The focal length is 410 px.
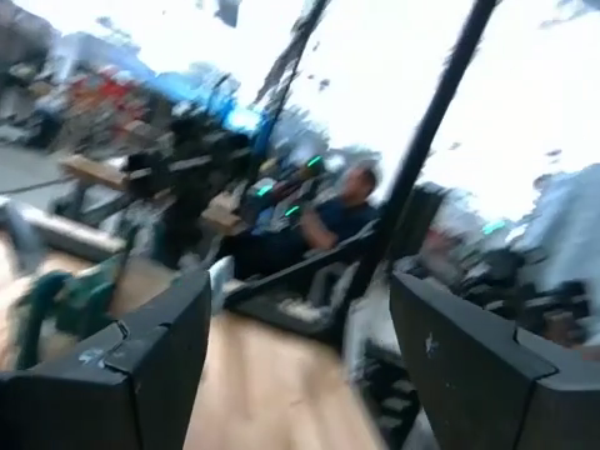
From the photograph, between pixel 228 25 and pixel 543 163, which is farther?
pixel 228 25

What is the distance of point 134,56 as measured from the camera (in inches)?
142.93

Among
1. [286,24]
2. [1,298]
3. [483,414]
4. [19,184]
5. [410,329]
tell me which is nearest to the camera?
[483,414]

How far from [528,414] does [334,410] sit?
532 millimetres

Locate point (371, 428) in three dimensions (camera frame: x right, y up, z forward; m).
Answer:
(0.094, -0.270, 0.542)

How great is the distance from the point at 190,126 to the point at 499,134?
2983 millimetres

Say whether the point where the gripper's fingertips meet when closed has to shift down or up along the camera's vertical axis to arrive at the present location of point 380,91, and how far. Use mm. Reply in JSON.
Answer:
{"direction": "up", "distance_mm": 1039}

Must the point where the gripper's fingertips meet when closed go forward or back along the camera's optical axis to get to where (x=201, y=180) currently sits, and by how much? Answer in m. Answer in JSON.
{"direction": "forward", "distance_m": 0.468}

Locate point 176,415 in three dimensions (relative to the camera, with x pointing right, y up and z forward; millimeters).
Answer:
(-25, -38, 78)

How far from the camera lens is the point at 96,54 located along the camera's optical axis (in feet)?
12.084

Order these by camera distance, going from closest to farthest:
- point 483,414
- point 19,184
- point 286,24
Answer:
point 483,414
point 19,184
point 286,24

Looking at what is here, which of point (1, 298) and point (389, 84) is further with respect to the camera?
point (389, 84)

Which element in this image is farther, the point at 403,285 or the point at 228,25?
the point at 228,25

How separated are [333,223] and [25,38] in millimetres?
3901

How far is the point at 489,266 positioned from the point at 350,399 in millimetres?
435

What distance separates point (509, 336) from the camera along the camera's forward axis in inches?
2.90

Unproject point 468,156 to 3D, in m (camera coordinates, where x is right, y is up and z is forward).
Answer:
(1.228, 0.502, 3.089)

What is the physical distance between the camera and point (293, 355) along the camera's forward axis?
653mm

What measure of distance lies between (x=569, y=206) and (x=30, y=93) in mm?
4586

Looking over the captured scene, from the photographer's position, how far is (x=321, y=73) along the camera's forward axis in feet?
10.524

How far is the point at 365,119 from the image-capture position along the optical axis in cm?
321.7

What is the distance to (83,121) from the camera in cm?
379.8

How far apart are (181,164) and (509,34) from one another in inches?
122.37

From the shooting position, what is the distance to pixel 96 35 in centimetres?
365.9

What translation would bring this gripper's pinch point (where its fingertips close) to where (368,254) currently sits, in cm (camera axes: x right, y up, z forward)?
(12.7, -3.6, 67.5)

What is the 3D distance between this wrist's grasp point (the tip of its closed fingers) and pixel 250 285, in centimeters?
68.0

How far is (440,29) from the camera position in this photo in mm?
3027
